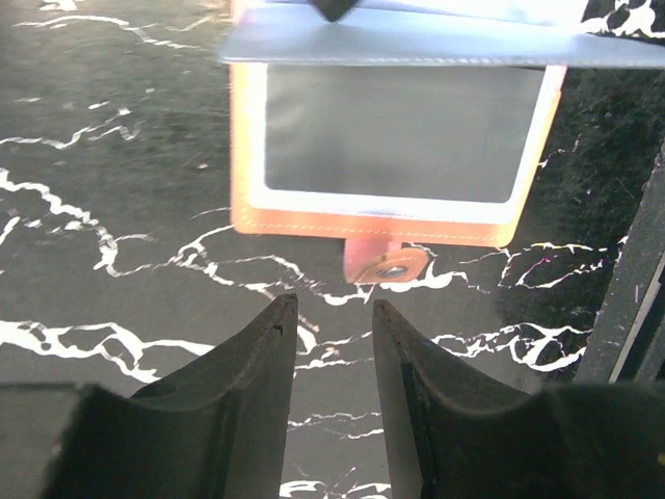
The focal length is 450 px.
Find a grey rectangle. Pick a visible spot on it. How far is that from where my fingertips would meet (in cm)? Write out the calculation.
Where the fingertips would meet: pixel (331, 307), depth ≈ 14.9 cm
Grey rectangle: pixel (394, 132), depth ≈ 14.7 cm
Ahead = object depth − fingertip depth = 14.7 − 14.9 = -0.2 cm
Right of the fingertips ≈ 2.1 cm
Down from the fingertips ≈ -5.7 cm
Straight-line distance = √(ahead² + right² + down²) = √((-0.2)² + 2.1² + (-5.7)²) = 6.1 cm
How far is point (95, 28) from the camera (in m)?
0.133
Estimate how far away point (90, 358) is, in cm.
19.3
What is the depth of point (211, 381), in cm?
7.9
